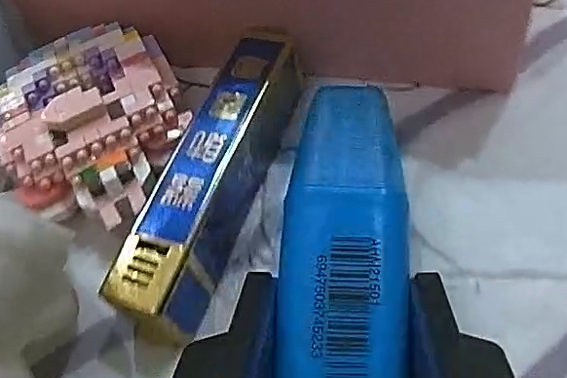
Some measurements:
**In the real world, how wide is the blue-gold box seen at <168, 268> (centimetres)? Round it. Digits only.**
2

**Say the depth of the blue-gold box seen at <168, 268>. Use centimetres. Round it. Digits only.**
11

